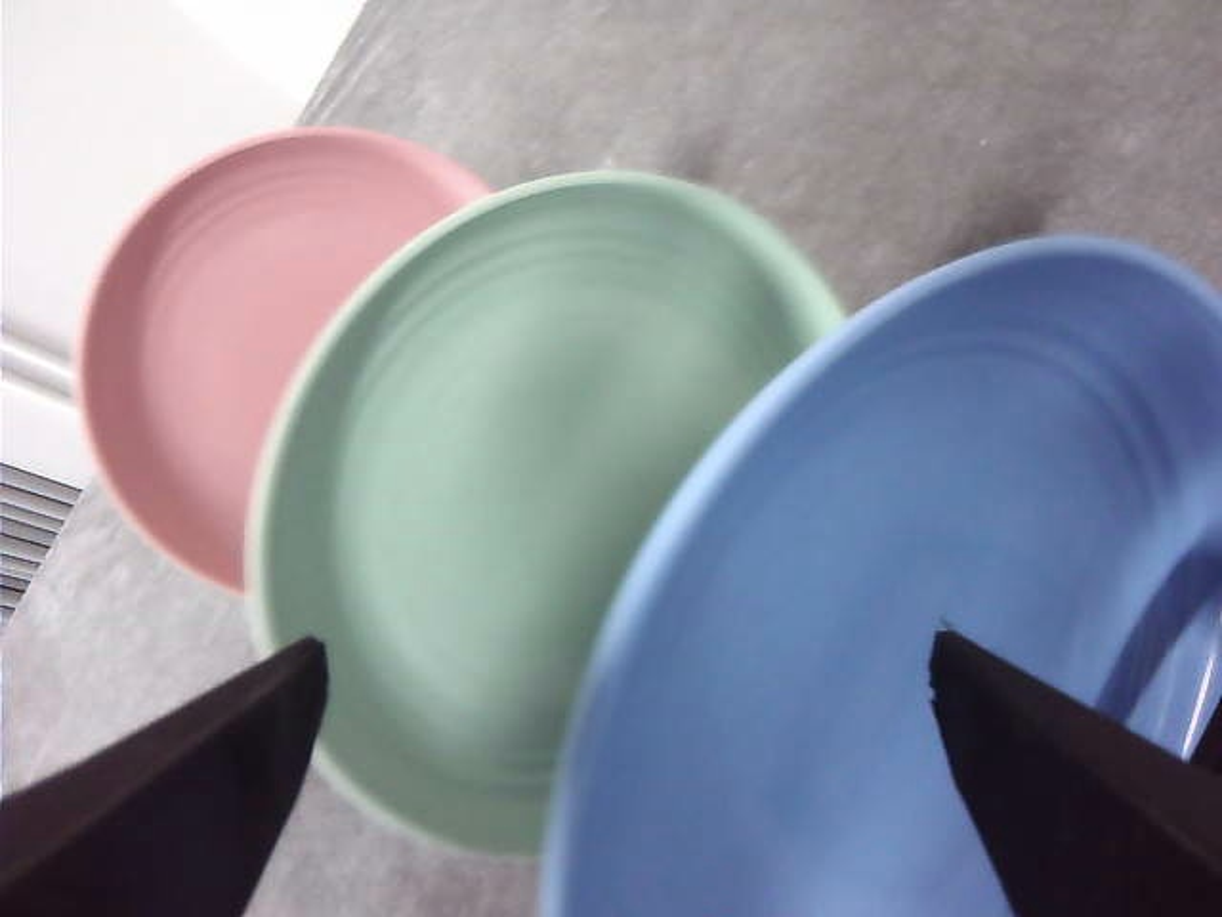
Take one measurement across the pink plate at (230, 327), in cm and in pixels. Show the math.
True size: about 17.2 cm
Opposite edges: (122, 508), (354, 130)
Size in the image = sqrt((354 - 122)^2 + (508 - 130)^2) = 444 px
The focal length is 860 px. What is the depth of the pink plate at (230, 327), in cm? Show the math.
Depth = focal length * true size / size in the image = 860 * 17.2 / 444 = 33.3 cm
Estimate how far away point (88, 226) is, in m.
1.301
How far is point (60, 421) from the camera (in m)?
1.354
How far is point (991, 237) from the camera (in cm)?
33.1
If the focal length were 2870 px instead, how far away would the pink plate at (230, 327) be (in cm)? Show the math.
Depth = focal length * true size / size in the image = 2870 * 17.2 / 444 = 111.2 cm
